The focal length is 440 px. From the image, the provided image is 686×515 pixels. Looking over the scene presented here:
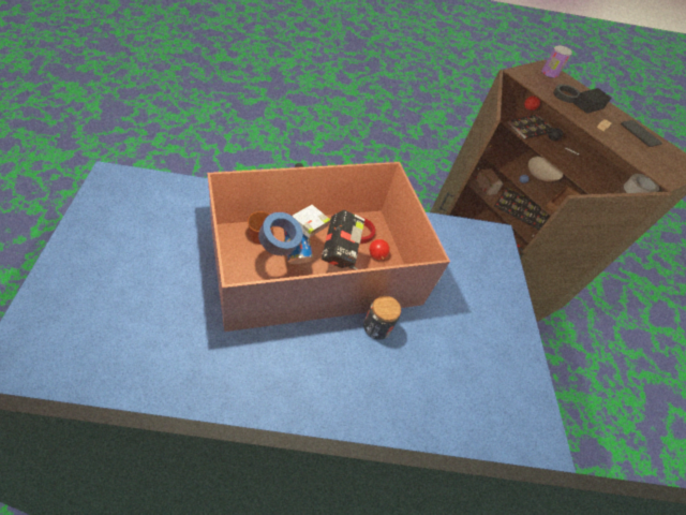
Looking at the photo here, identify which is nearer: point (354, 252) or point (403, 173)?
point (354, 252)

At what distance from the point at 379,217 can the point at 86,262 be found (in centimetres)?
95.4

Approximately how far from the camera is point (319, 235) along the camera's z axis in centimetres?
147.3

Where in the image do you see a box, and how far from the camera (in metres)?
(343, 239), 1.223 metres

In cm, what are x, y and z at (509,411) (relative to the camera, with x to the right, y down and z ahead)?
(43.8, 40.7, 122.1)

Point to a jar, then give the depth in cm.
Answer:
(382, 318), 119.0 cm

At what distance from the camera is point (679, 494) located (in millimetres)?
646

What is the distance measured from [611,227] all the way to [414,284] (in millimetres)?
935

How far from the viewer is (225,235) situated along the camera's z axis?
139.9 centimetres

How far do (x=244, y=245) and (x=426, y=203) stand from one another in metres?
1.682

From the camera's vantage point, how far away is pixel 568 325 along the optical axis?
7.991 ft

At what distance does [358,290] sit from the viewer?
120.6cm

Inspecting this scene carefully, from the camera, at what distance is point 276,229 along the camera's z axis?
1.455 meters

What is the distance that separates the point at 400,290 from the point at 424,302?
0.453 feet

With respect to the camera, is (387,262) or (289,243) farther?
(387,262)

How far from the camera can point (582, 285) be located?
227.6 centimetres

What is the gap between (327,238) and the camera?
1.267 meters

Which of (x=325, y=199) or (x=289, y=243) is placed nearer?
(x=289, y=243)

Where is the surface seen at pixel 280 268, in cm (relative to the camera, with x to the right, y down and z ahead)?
(-19.4, 3.4, 136.0)
